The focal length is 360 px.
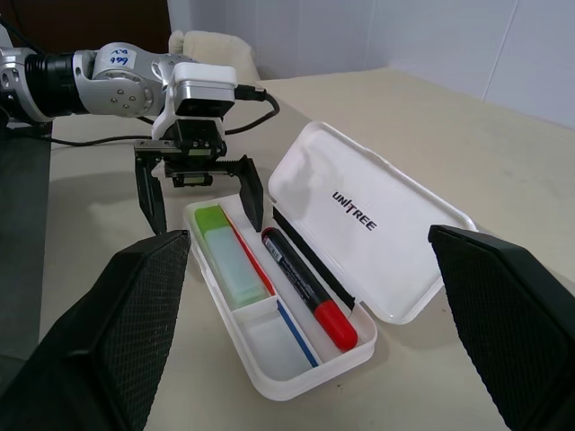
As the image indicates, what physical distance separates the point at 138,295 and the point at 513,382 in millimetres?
73

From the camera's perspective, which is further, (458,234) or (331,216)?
(331,216)

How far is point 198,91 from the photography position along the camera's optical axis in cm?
25.7

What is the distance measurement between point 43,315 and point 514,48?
860 mm

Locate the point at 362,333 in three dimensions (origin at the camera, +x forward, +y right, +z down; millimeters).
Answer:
(255, 58, 87)

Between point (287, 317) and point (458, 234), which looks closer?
point (458, 234)

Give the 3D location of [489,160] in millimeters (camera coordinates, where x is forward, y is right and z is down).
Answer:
(512, 303, -78)

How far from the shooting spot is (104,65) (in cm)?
31.2

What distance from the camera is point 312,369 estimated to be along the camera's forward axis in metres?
0.219

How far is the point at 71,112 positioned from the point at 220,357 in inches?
10.71

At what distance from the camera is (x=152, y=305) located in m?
0.073

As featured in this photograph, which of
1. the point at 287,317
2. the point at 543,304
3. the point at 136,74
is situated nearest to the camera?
the point at 543,304

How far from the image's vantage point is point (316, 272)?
11.83 inches

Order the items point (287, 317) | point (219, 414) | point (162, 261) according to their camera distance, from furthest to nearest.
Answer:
point (287, 317)
point (219, 414)
point (162, 261)

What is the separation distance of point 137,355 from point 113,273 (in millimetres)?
16

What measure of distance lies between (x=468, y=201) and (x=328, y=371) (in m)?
0.296

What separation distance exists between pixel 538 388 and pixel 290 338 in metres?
0.204

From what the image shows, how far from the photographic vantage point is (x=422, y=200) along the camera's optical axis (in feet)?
0.850

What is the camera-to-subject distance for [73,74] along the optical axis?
1.029 ft

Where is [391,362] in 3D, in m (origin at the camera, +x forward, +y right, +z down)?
(0.240, 0.075, 0.101)

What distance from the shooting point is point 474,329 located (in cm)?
7.9

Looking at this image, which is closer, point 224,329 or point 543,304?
point 543,304

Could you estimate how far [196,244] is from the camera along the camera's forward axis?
319mm
